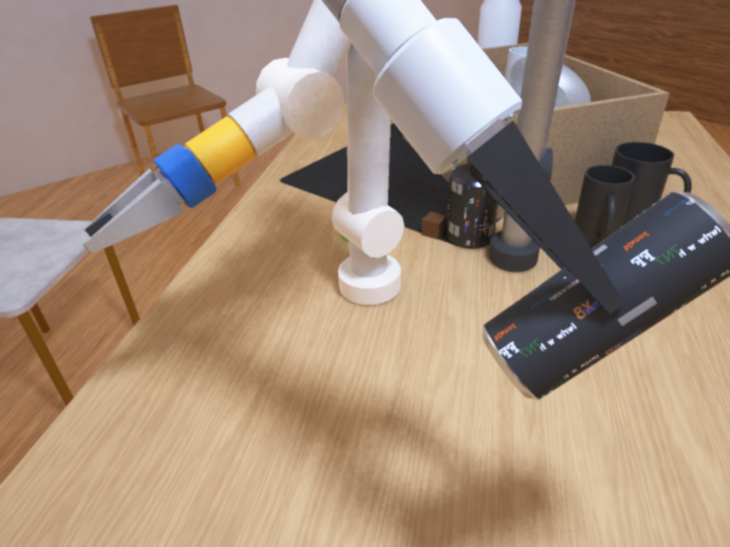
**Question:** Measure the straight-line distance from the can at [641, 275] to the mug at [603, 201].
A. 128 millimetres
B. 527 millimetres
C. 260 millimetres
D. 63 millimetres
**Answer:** B.

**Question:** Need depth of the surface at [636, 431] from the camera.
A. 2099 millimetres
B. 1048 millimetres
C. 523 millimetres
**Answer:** C.

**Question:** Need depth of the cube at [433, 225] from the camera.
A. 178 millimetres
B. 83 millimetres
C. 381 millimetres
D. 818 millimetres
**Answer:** D.

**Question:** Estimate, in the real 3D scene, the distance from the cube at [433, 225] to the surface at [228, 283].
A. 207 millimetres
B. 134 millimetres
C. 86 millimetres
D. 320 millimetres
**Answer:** D.

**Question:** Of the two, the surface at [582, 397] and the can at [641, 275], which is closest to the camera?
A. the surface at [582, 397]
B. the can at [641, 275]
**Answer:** B.

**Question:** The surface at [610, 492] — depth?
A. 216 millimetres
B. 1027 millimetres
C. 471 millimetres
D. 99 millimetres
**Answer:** C.

